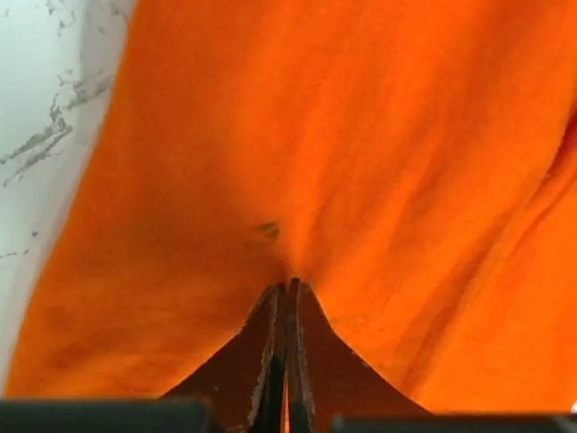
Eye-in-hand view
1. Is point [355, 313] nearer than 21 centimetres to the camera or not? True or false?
True.
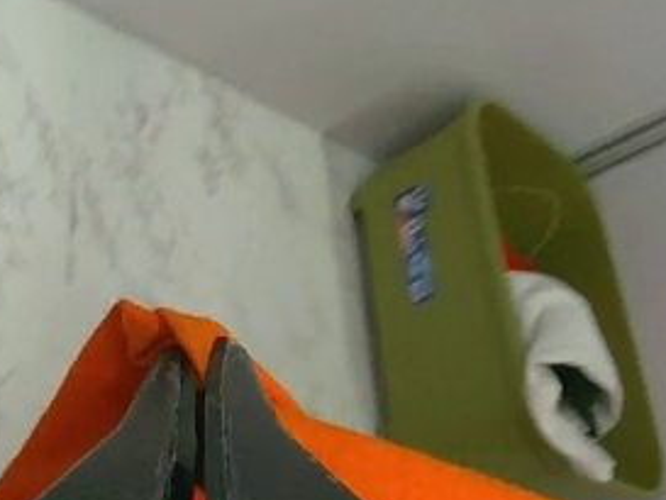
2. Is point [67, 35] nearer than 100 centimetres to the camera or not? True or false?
True.
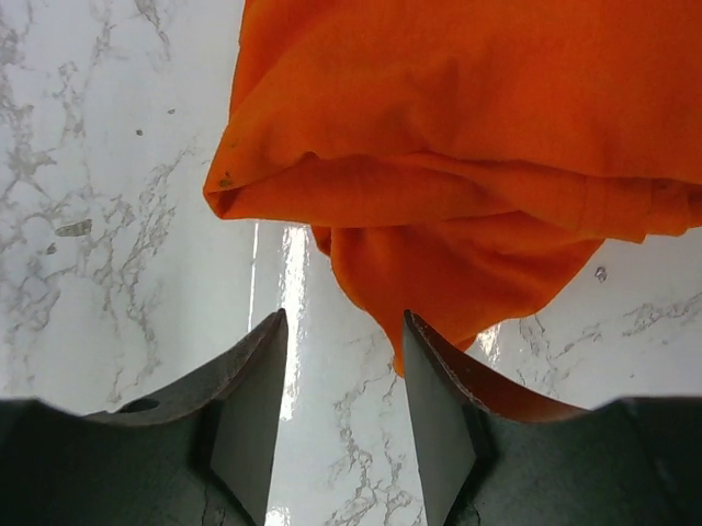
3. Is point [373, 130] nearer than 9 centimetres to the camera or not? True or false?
False.
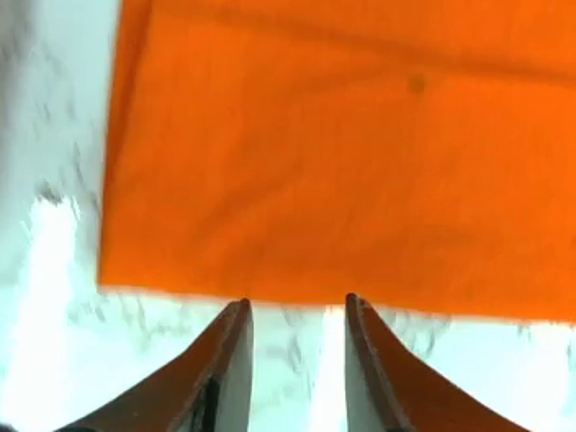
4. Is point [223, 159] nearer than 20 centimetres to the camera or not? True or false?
False.
